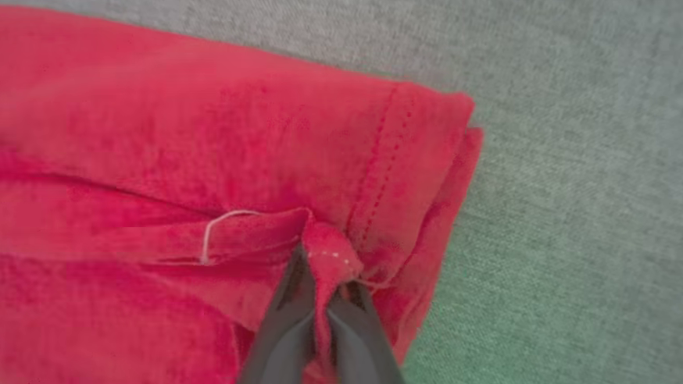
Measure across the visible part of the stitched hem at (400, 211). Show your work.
Real size ≈ 4.6 cm
Endpoints: (376, 288), (433, 107)
Size in the image = √((433 − 376)² + (288 − 107)²) = 190 px
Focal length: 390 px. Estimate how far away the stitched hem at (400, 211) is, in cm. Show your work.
Depth = focal length × real size ÷ size in the image = 390 × 4.6 ÷ 190 = 9.4 cm
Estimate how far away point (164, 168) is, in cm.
10.3
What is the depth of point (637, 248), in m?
0.099
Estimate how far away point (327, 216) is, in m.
0.096
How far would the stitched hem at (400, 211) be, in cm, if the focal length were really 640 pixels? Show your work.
Depth = focal length × real size ÷ size in the image = 640 × 4.6 ÷ 190 = 15.5 cm
